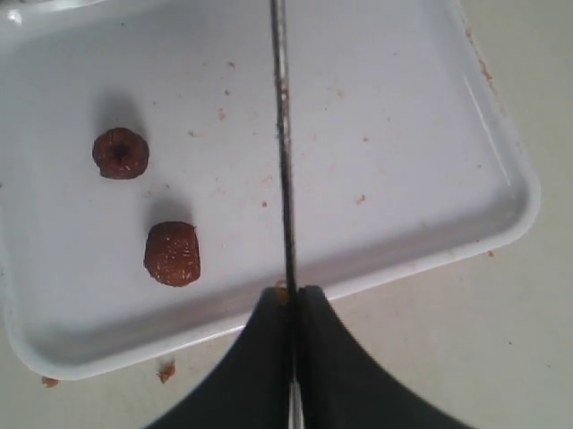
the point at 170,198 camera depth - 225 mm.
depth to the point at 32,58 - 239 mm.
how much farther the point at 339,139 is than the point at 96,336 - 31 mm.
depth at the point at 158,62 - 243 mm.
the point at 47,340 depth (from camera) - 204 mm.
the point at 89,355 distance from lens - 202 mm.
